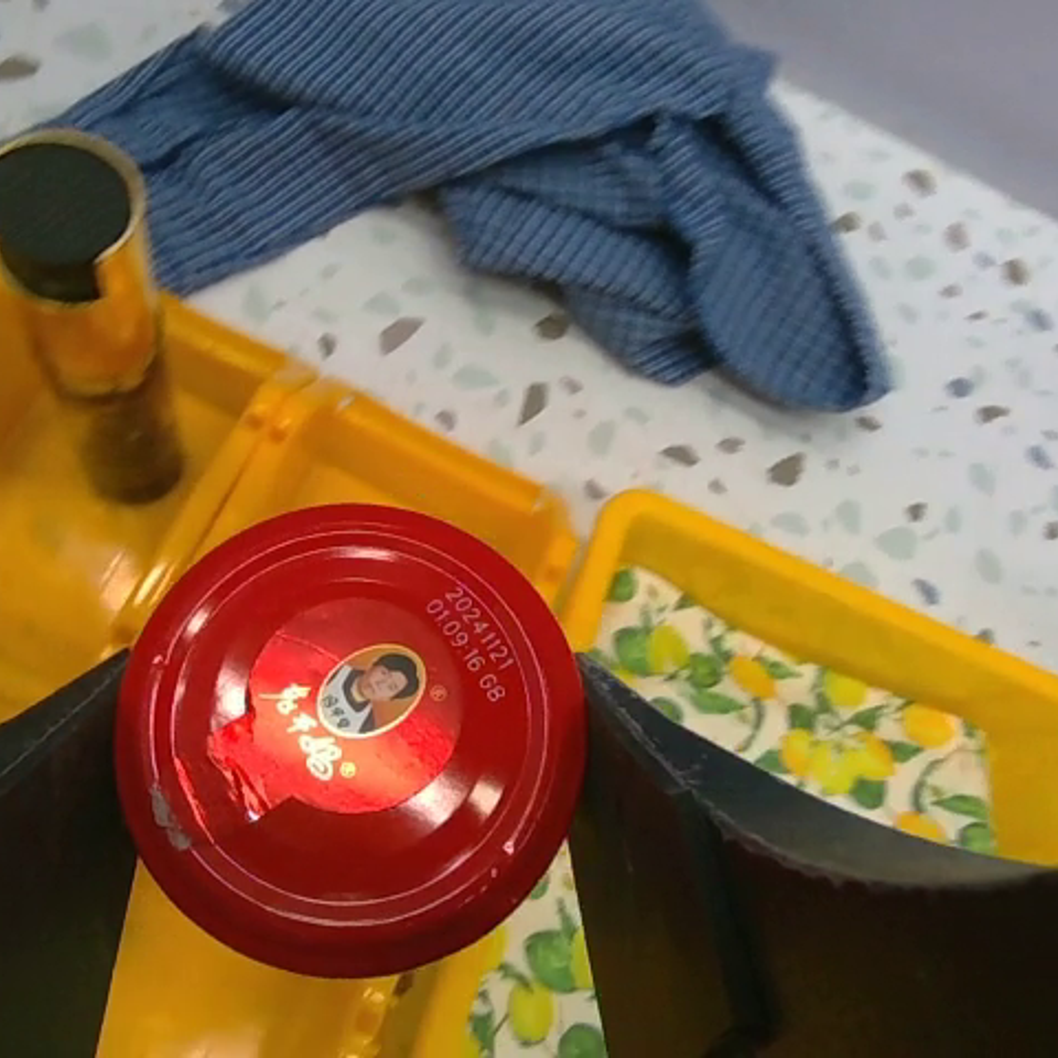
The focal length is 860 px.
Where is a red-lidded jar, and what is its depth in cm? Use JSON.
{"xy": [347, 739], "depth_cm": 11.4}
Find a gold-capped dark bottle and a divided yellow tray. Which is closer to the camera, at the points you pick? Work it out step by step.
Gold-capped dark bottle: pixel (93, 309), depth ≈ 23.3 cm
Divided yellow tray: pixel (263, 402), depth ≈ 31.5 cm
Compare the depths: 23.3 < 31.5
Answer: gold-capped dark bottle
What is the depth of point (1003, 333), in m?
0.491
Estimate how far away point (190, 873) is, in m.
0.109
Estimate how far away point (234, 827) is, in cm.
11.0
